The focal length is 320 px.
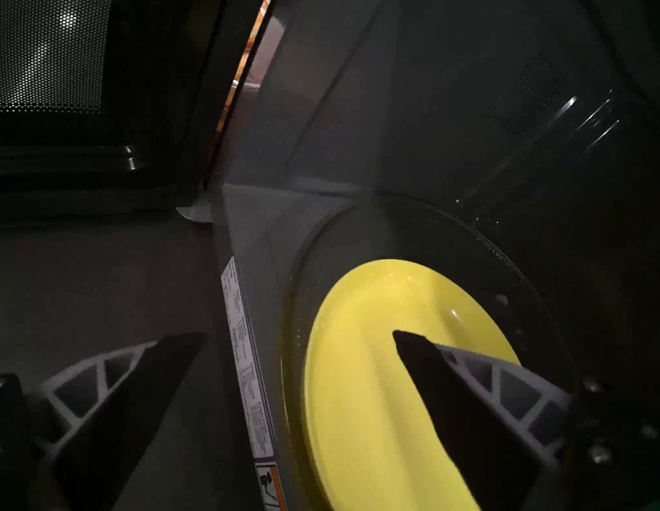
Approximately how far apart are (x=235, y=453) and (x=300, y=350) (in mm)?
75

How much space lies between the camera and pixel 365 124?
222 millimetres

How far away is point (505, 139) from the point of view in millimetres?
291

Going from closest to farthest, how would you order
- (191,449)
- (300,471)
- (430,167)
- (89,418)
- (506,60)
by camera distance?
(89,418)
(300,471)
(191,449)
(506,60)
(430,167)

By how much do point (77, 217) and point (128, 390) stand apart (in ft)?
0.595

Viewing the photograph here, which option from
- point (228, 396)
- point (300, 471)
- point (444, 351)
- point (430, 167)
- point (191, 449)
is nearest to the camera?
point (444, 351)

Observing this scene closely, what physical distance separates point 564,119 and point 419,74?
0.187 m

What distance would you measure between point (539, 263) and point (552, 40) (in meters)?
0.242

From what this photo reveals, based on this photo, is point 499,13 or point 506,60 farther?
point 506,60

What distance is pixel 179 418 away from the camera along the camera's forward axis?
0.542ft

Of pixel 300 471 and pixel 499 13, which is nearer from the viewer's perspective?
pixel 300 471

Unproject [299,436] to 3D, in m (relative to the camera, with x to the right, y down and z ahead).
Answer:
(-0.013, 0.086, 0.144)

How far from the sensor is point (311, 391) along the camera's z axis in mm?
156

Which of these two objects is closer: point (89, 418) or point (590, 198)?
point (89, 418)

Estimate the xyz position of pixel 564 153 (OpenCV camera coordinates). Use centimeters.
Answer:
(24.8, -10.6, 31.5)

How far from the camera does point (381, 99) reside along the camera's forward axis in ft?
0.680

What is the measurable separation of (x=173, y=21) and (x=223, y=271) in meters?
0.146

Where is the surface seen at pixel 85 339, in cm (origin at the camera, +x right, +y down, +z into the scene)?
(-14.0, 4.9, 16.0)

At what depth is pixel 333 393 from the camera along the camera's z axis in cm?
16.6

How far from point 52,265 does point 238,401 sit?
0.146m

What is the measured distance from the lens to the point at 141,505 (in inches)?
5.20

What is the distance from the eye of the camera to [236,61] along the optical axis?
0.152m

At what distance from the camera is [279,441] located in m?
0.146
